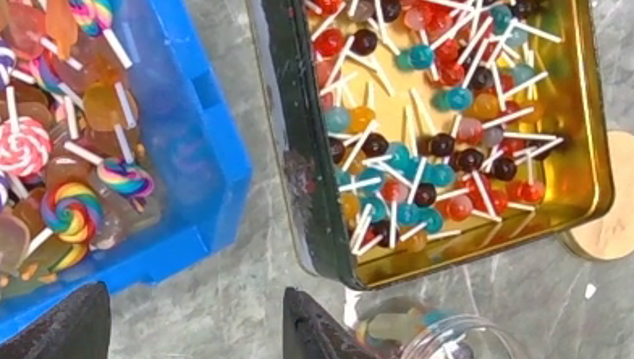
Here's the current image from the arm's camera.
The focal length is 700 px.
(1) Depth to the surface at x=185, y=340, please. Give it in mm.
Solution: 348 mm
(2) how far away is the surface at x=47, y=342 from the camera in this shot
Give it in mm.
Solution: 101 mm
(3) What's the camera depth reading for the surface at x=523, y=160, in mm?
Solution: 422 mm
(4) quick q: the surface at x=400, y=54 under 200 mm from the cam?
Solution: Nope
(5) please estimate depth for the surface at x=332, y=130
Give it in mm.
Solution: 371 mm
